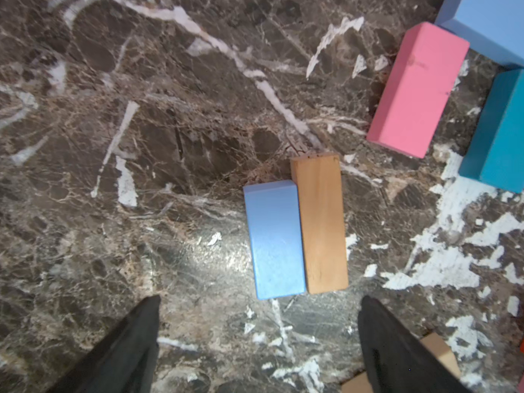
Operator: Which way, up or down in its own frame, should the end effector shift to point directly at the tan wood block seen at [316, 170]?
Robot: Up.
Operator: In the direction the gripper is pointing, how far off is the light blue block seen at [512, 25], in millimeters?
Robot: ~85 millimeters.
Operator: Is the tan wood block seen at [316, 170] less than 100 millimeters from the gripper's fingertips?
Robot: Yes.
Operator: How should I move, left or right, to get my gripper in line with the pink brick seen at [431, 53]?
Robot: Right.
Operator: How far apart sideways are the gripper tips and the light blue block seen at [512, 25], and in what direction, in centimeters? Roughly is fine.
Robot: 13 centimeters right.
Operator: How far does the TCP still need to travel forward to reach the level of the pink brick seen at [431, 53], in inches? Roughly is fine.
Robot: ~3 inches.
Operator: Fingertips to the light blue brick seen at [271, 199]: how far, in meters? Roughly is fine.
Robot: ~0.05 meters.
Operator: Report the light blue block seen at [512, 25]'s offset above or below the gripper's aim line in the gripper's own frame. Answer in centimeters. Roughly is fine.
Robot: 9 centimeters up.
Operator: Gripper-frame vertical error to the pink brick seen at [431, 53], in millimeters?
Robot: 79 millimeters up.
